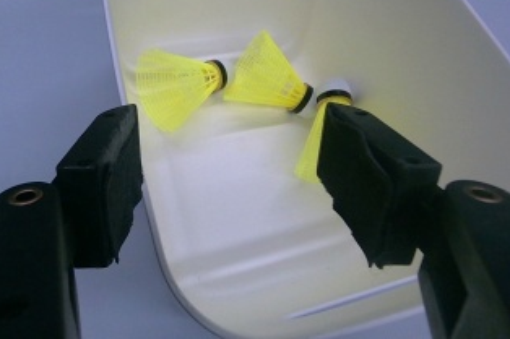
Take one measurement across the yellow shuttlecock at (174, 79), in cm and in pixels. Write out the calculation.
True span ≈ 6.0 cm
Edges: (147, 50), (199, 106)
Span in pixels = sqrt((199 - 147)^2 + (106 - 50)^2) = 76 px
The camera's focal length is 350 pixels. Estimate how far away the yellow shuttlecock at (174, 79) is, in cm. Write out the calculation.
Distance from the camera = focal length * true span / span in pixels = 350 * 6.0 / 76 = 27.6 cm
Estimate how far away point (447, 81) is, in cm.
19.9
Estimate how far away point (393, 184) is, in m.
0.08
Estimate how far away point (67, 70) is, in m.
0.31
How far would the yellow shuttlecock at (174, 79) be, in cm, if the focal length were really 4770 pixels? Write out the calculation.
Distance from the camera = focal length * true span / span in pixels = 4770 * 6.0 / 76 = 376.6 cm
